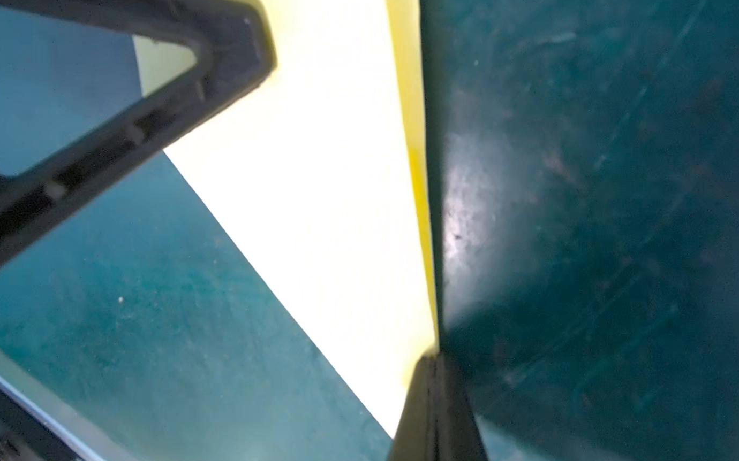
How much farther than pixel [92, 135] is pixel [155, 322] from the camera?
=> Roughly 3.9 in
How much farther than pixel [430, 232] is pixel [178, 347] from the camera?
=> Roughly 3.2 in
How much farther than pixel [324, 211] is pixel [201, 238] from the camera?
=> Roughly 1.4 in
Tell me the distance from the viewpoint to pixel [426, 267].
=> Roughly 3.5 in
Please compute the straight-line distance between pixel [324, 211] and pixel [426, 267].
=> Roughly 1.2 in
